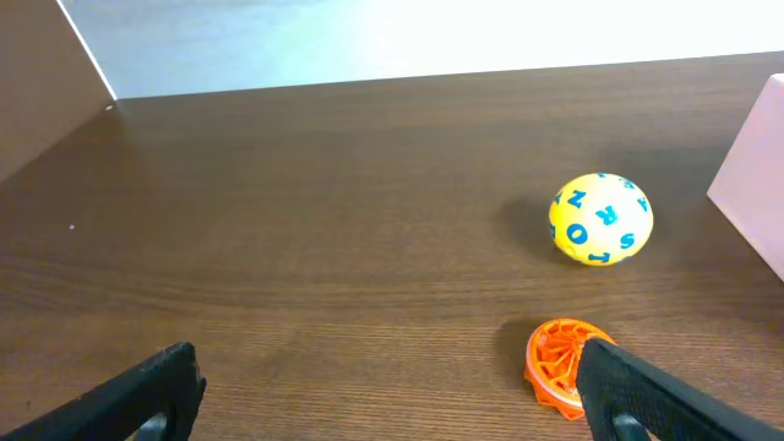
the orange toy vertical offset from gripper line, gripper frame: 4 inches down.
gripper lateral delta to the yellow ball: 5 inches right.
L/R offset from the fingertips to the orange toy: 4 inches right.
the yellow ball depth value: 10 inches.
